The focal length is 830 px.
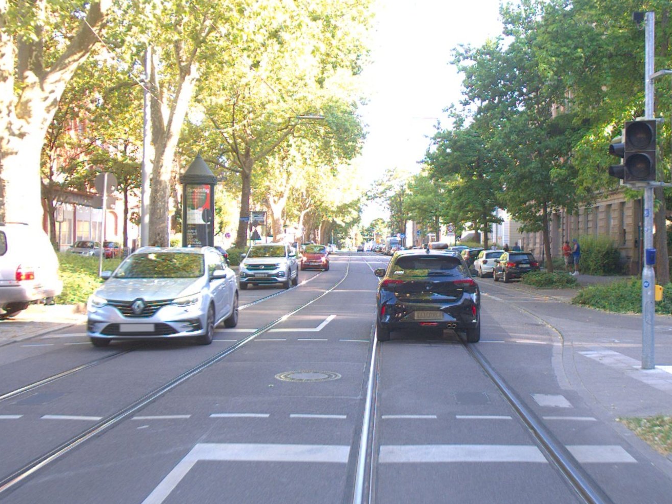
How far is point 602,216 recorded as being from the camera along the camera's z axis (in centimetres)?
4473

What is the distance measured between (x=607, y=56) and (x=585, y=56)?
0.98 metres

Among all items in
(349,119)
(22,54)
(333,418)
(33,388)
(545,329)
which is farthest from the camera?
(349,119)

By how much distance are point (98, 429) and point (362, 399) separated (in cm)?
248

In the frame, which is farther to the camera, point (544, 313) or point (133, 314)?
point (544, 313)

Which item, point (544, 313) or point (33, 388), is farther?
point (544, 313)

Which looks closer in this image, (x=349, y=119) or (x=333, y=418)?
(x=333, y=418)

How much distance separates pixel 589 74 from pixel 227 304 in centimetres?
1326

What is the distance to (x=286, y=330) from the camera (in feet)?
47.8

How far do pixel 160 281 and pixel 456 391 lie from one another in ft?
19.8

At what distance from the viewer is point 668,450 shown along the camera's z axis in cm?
614

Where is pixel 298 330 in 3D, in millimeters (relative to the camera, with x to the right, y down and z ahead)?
(-658, 1306, 14550)

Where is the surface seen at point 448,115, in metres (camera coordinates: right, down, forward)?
(6.59, -7.63, 48.02)

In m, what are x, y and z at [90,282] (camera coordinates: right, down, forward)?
(-5.95, 0.70, 20.68)

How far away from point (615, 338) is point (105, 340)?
831cm

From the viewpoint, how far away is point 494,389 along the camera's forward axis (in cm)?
881

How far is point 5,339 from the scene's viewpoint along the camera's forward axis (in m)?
14.2

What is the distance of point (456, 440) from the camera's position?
653 cm

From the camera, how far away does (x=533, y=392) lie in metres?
8.59

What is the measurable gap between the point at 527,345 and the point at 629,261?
29610 mm

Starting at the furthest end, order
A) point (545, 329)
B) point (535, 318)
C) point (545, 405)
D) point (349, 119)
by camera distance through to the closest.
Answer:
point (349, 119) > point (535, 318) > point (545, 329) > point (545, 405)

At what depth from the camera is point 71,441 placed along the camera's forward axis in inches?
260

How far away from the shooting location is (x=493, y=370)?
10.1 meters
